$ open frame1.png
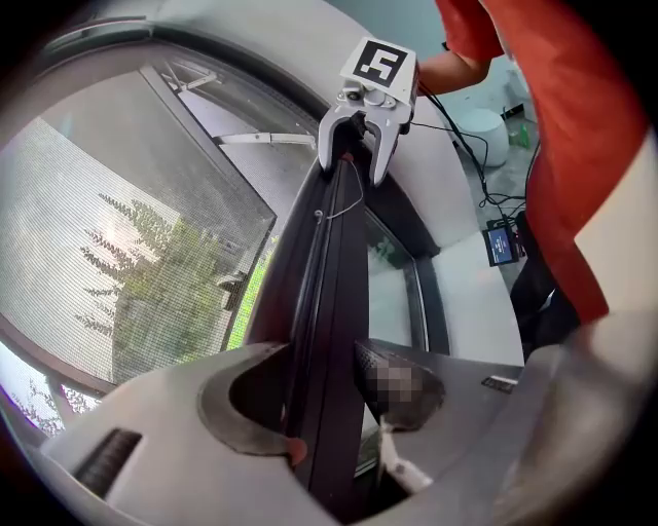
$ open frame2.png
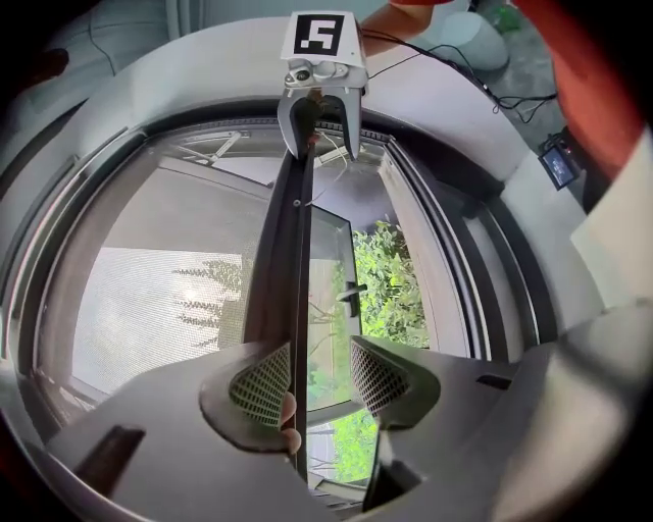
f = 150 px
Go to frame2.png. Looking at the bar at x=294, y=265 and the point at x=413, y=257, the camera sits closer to the bar at x=294, y=265.
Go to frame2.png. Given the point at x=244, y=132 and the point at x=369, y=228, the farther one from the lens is the point at x=369, y=228.
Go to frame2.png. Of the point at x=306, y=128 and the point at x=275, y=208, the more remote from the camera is the point at x=306, y=128.
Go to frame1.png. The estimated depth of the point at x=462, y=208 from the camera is 521 millimetres.
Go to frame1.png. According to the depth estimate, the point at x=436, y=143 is 358 millimetres from the camera.
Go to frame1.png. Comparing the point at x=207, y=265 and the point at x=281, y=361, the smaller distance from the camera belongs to the point at x=281, y=361.
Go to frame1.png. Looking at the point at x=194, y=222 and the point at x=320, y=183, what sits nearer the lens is the point at x=320, y=183.
